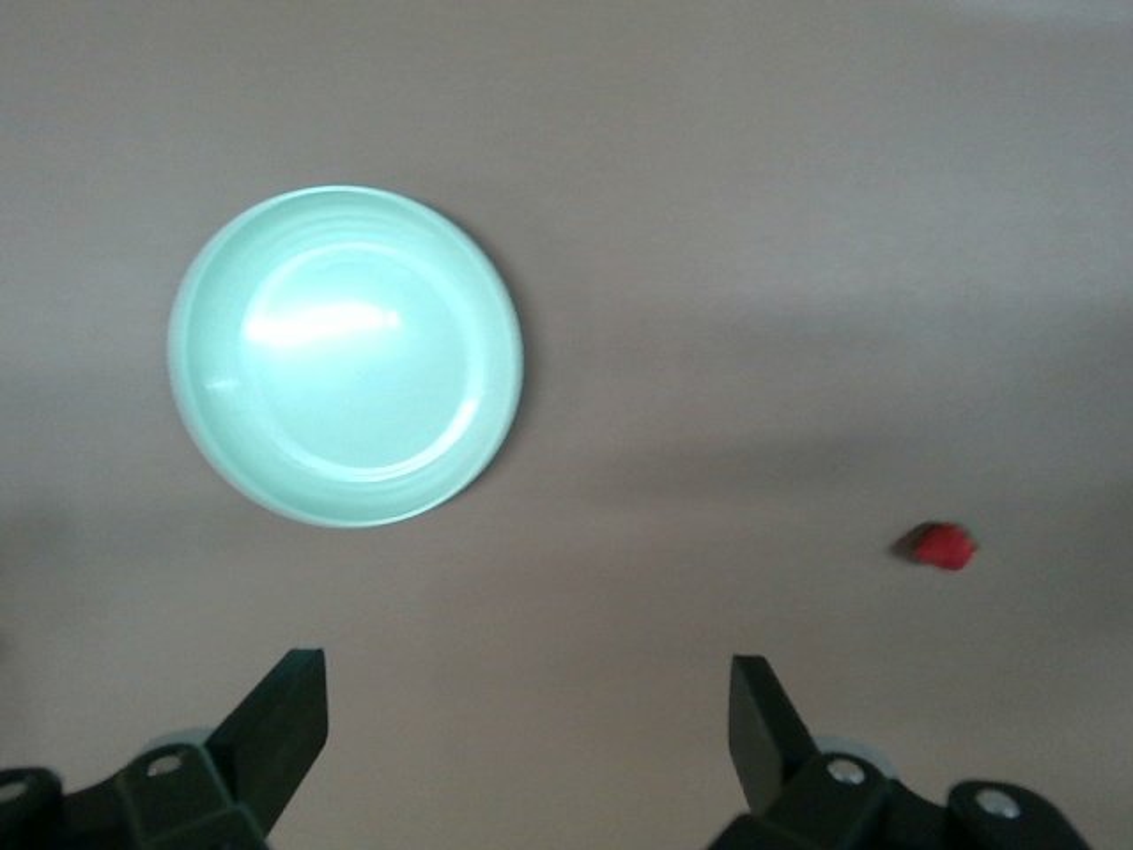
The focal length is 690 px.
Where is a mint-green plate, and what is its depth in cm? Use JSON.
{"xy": [347, 349], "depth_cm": 41.8}
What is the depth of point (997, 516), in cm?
47.2
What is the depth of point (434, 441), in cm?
42.7
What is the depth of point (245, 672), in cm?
45.2
